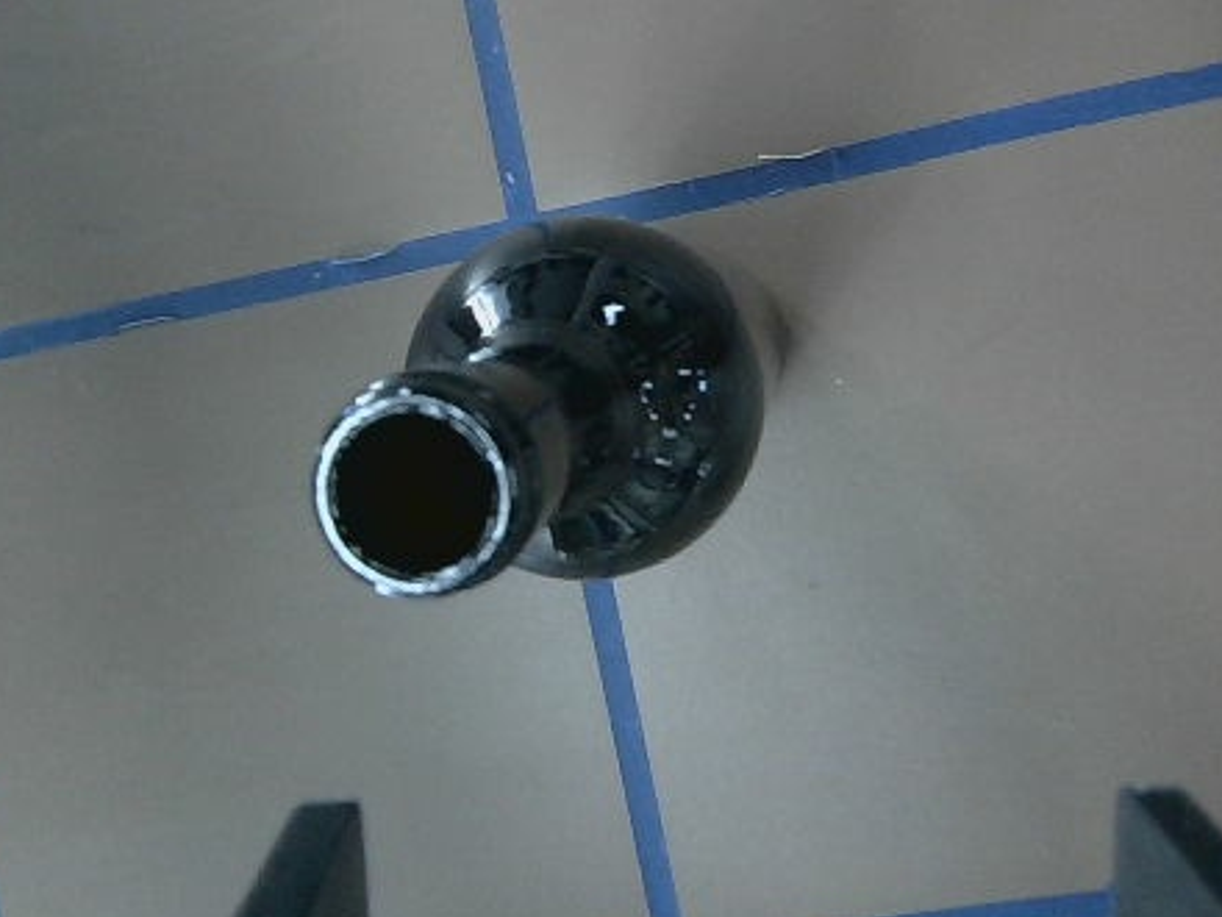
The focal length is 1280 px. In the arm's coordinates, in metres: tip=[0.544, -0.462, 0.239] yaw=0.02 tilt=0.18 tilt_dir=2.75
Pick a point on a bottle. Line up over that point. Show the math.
Bottle: pixel (565, 429)
Going straight down, the gripper lands at: (810, 524)
Gap right in the image: about -0.027 m
Gap up in the image: about 0.048 m
Image right, in the arm's axes = (cos(yaw), sin(yaw)) = (cos(0.02), sin(0.02)) = (1.000, 0.020)
Image up, in the arm's axes = (-sin(yaw), cos(yaw)) = (-0.020, 1.000)
Move = gap right * image right + gap up * image up = -0.027 * (1.000, 0.020) + 0.048 * (-0.020, 1.000) = (-0.028, 0.047) m
Target = tip + move = (0.544, -0.462) + (-0.028, 0.047) = (0.516, -0.415) m
Distance to move = sqrt((-0.028)^2 + 0.047^2) = 0.055 m
Lined up to begin with (within 0.02 m)? 0.055 >= 0.02, so no
